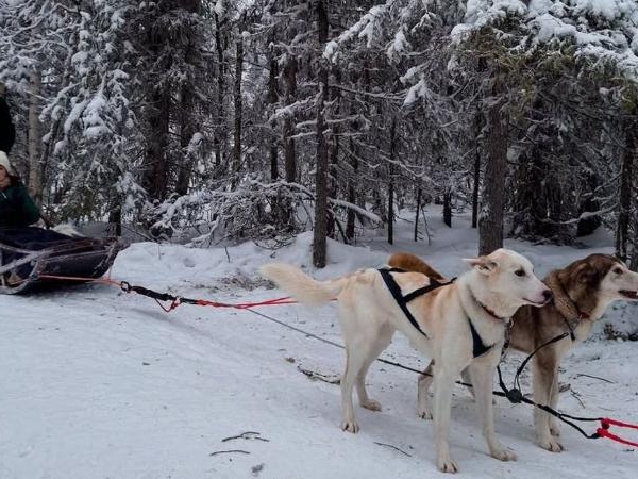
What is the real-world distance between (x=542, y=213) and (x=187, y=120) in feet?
33.4

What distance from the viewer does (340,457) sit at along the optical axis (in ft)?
11.3

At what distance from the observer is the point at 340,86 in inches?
401

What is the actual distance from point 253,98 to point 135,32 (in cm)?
484

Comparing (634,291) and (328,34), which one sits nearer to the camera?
(634,291)

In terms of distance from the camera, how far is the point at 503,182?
819 cm

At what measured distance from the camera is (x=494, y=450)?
13.4ft

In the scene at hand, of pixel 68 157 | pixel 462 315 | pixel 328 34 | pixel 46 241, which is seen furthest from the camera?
pixel 68 157

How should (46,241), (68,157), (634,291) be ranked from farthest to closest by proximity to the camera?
(68,157) > (46,241) > (634,291)

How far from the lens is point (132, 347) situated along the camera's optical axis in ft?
16.6

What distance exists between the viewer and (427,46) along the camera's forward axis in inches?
379

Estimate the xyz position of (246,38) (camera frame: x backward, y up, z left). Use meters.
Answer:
(-11.71, 4.35, 1.57)

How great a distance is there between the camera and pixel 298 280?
469 centimetres

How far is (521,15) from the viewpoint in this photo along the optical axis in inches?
260

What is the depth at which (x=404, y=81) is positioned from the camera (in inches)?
359

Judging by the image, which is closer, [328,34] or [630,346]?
[630,346]

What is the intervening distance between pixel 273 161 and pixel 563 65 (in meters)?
10.2

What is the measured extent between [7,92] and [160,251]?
9.01 meters

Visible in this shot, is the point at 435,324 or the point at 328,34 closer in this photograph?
the point at 435,324

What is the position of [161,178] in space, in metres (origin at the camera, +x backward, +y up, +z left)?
(-15.59, 1.75, 4.51)

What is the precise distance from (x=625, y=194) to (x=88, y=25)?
12.8 metres

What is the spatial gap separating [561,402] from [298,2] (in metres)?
8.70

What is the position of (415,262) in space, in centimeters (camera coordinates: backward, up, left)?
(-559, -24, -101)
